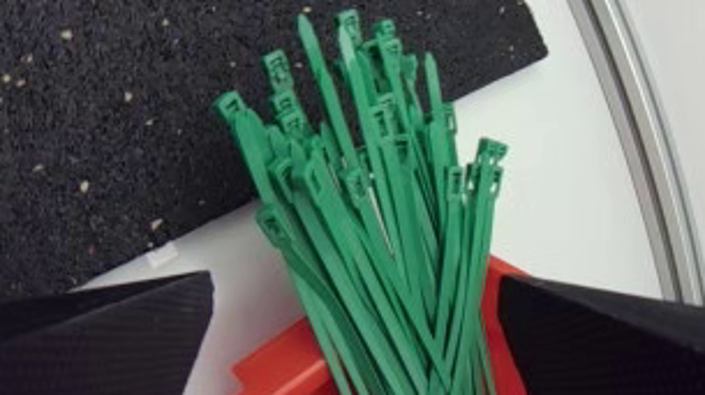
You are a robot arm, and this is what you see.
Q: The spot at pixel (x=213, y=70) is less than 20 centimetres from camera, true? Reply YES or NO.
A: NO
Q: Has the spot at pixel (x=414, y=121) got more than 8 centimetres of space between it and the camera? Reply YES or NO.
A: YES
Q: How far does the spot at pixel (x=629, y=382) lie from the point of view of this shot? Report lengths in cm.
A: approx. 6.4 centimetres
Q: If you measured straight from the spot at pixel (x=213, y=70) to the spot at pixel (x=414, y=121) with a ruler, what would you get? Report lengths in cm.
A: approx. 10.8 centimetres
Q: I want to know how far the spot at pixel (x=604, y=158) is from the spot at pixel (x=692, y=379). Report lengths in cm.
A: approx. 42.2 centimetres
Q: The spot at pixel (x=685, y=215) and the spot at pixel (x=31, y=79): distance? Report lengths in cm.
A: approx. 53.4 centimetres
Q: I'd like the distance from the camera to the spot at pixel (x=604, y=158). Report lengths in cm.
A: approx. 42.7 centimetres
